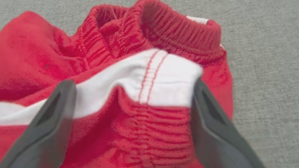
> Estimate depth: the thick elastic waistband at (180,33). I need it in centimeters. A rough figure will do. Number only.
14
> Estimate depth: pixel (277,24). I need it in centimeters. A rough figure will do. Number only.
18
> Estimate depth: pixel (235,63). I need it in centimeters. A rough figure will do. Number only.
17
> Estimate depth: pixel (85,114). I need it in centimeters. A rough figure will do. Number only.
11
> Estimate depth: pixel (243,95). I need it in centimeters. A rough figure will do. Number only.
16
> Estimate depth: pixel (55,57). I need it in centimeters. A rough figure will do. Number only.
14
